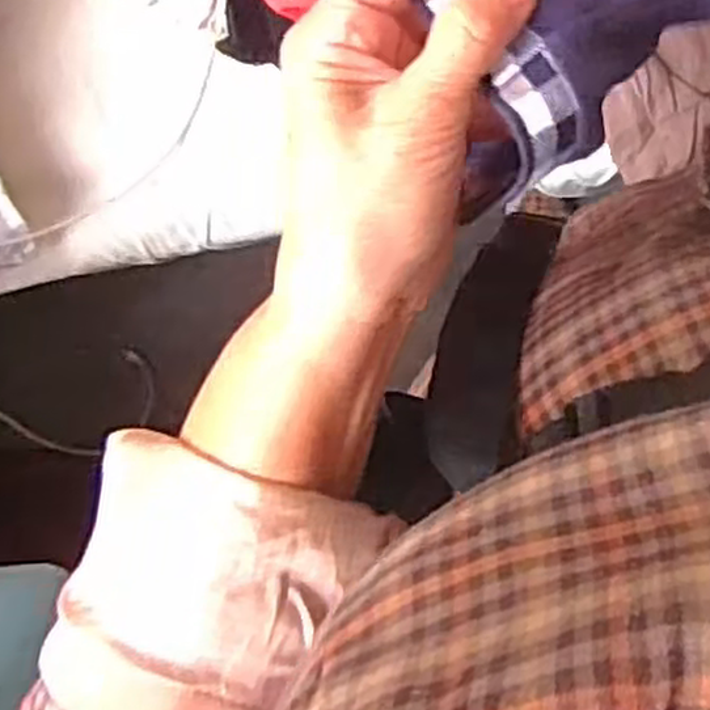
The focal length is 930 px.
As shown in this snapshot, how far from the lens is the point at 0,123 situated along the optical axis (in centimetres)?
84.9

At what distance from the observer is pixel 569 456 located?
239mm

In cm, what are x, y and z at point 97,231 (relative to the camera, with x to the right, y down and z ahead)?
(-21.2, -11.2, 84.1)

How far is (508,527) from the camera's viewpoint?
0.755ft

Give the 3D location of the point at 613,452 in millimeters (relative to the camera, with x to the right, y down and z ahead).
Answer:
(64, 23, 231)

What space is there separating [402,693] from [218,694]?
0.11m

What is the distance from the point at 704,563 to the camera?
7.39 inches

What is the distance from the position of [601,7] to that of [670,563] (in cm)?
16.6

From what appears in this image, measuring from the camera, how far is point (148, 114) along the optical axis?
2.707 feet

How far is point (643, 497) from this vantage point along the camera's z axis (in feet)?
0.71

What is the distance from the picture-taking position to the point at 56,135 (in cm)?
84.6

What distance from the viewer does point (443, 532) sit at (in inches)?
9.57

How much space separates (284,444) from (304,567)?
39mm

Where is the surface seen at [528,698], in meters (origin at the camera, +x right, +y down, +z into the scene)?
(0.033, 0.061, 0.183)

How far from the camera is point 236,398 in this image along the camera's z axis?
29.7 cm
